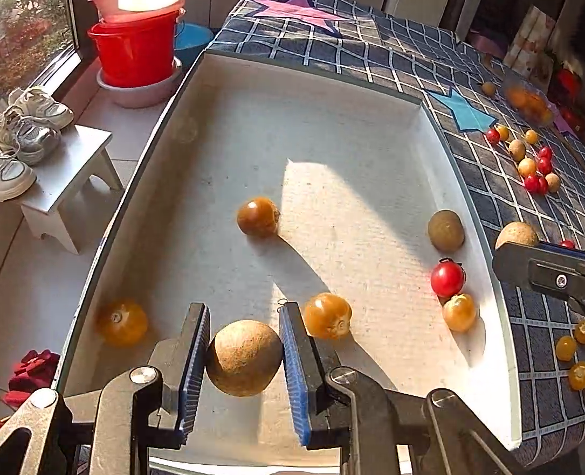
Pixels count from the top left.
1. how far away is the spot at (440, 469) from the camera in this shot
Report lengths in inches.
2.1 in.
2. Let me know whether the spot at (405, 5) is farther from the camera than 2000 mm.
No.
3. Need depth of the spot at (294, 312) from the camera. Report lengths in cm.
11.3 cm.
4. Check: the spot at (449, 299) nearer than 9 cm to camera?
No.
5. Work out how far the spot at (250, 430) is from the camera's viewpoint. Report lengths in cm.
12.7 cm.
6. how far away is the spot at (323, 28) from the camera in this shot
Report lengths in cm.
43.0 cm.
